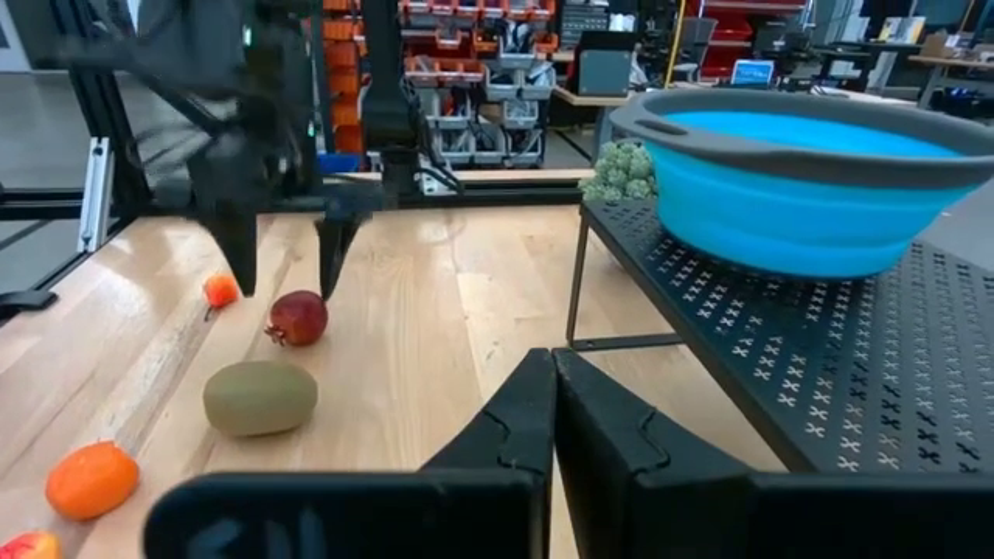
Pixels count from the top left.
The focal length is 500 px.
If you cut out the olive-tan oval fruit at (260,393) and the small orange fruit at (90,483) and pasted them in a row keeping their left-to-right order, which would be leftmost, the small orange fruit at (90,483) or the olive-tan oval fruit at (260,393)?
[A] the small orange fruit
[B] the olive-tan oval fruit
A
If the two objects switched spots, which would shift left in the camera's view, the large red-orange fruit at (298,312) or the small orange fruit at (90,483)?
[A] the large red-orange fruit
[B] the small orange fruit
A
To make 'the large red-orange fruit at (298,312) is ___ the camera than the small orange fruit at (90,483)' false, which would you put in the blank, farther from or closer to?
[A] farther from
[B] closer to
B
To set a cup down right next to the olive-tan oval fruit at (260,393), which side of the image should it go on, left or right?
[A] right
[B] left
B
